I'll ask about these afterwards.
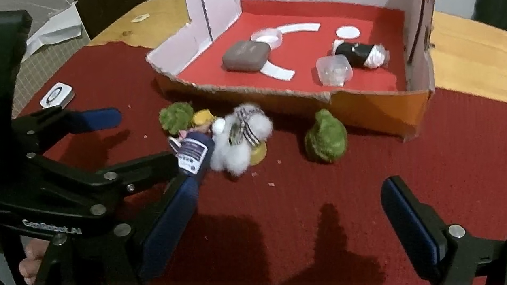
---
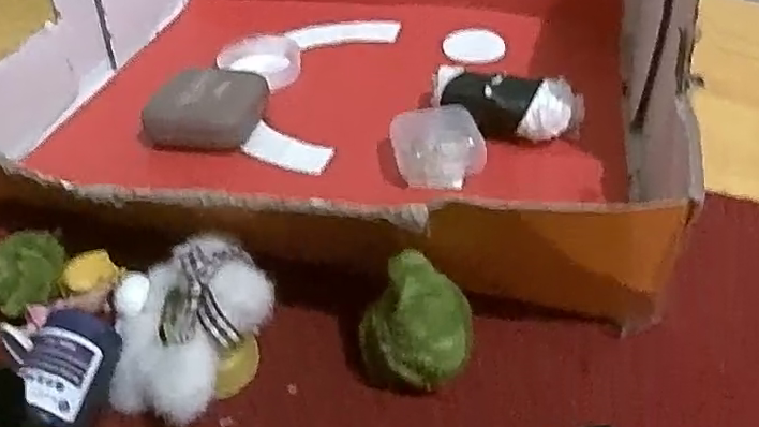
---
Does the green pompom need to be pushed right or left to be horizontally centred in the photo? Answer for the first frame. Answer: Right
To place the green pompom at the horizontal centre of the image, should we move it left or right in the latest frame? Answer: Right
